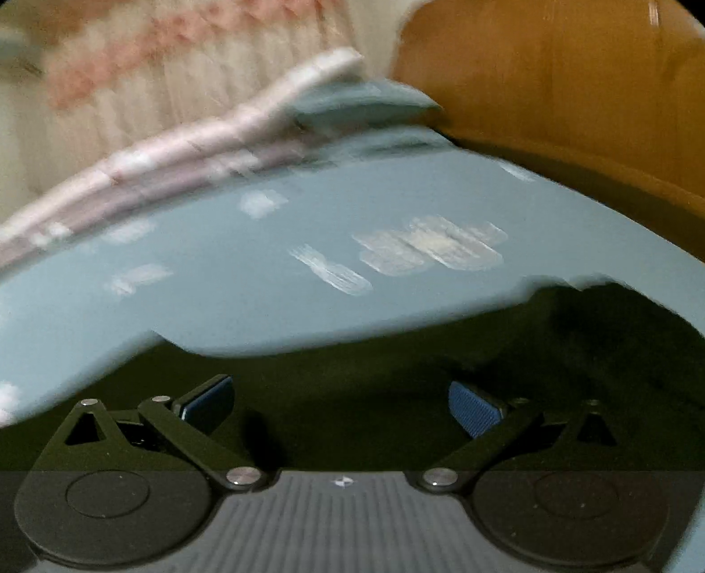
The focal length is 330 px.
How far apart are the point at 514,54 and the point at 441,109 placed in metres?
0.370

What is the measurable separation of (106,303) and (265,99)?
2.472 feet

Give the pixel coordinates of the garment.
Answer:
(399,375)

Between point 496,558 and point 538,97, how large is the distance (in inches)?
27.30

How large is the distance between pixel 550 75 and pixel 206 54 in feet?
7.434

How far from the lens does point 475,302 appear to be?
9.28 inches

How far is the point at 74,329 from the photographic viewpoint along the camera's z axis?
297 millimetres

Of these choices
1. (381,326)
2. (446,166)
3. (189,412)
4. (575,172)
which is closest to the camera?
(189,412)

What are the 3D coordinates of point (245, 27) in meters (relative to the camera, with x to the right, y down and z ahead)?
(-0.722, -1.813, 1.703)

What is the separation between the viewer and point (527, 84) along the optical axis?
505mm

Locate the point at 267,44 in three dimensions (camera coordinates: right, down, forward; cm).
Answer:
(-57.5, -169.4, 180.3)

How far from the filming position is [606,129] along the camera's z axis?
1.144 feet

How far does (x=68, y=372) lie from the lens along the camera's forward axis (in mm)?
225

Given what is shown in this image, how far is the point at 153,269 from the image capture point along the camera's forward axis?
40.3 centimetres

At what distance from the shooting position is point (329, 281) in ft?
0.978

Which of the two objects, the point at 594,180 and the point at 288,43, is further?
the point at 288,43

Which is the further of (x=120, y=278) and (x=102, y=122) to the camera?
(x=102, y=122)

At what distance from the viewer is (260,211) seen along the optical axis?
0.533 metres

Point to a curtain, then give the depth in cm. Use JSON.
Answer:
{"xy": [153, 62], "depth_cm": 165.7}
